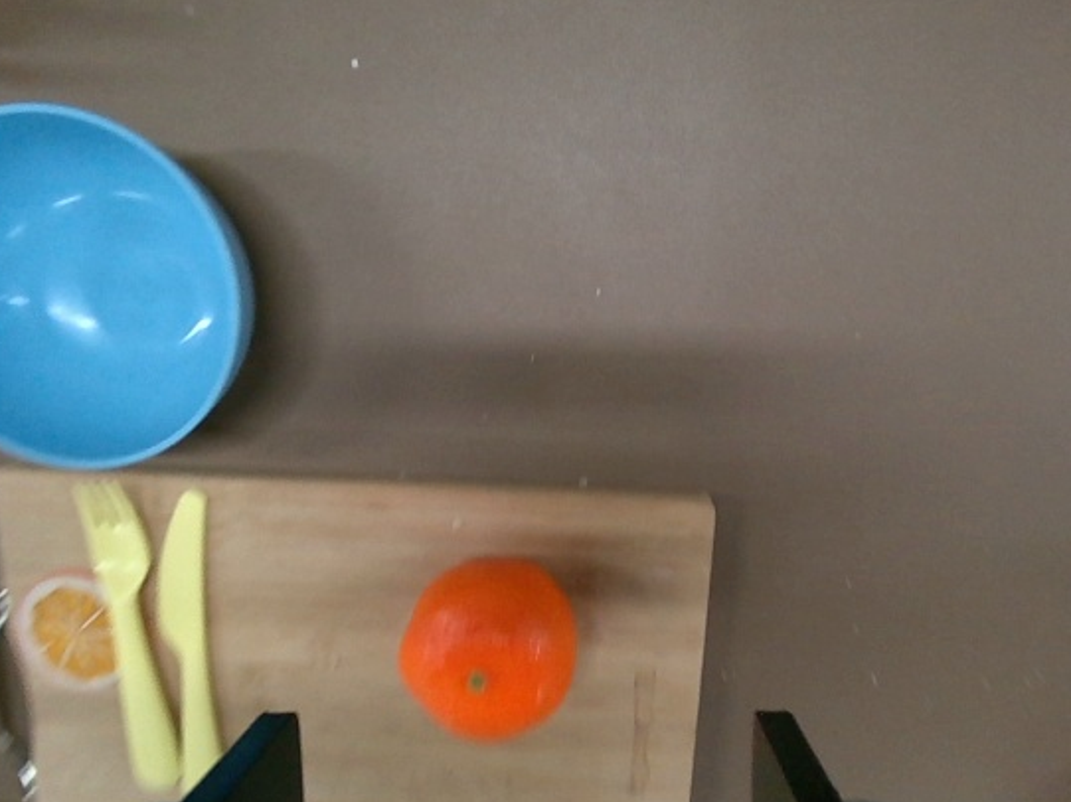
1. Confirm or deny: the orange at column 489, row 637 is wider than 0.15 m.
No
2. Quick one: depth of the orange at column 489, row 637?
0.299 m
